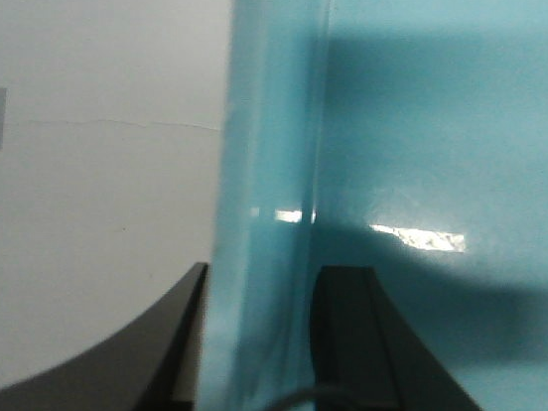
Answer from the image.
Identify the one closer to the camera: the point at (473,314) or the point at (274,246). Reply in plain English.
The point at (274,246) sits closer.
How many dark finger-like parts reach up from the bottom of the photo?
Two of them
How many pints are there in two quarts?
There are four pints in two quarts.
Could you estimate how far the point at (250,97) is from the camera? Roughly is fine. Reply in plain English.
It's roughly 13cm from the lens.
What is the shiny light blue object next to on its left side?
It is next to a pale grey surface with a thin crack in it.
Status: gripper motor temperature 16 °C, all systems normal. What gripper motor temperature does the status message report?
The gripper motor temperature is 16 °C.
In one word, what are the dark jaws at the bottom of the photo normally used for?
Gripping
